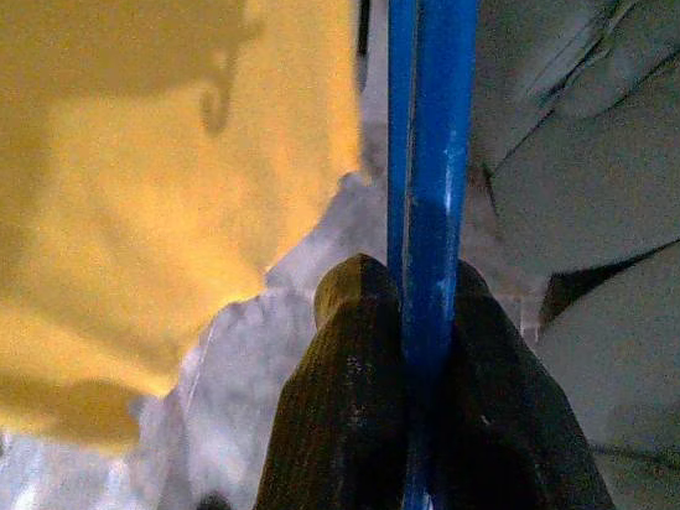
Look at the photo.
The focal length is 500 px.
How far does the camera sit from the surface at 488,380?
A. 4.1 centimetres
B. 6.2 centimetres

B. 6.2 centimetres

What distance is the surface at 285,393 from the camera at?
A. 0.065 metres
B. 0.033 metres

A. 0.065 metres

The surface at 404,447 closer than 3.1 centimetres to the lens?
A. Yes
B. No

B. No

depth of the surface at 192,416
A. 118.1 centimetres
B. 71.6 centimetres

B. 71.6 centimetres

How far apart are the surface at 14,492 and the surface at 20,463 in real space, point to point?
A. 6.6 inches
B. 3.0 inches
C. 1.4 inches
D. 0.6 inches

C. 1.4 inches

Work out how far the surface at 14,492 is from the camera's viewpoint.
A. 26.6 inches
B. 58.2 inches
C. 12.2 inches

A. 26.6 inches

